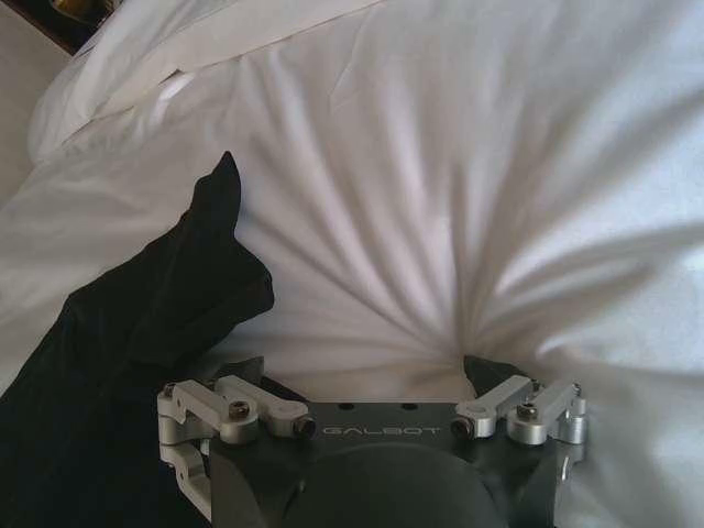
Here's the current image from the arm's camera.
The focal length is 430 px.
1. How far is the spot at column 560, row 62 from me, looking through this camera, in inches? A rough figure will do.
Roughly 8 in
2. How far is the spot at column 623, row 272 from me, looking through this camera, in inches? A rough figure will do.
Roughly 7 in
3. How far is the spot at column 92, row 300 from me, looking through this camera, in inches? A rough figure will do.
Roughly 14 in
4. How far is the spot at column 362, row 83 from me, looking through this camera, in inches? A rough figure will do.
Roughly 11 in
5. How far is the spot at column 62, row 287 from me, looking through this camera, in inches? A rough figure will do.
Roughly 17 in
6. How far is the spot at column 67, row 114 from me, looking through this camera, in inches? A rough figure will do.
Roughly 34 in
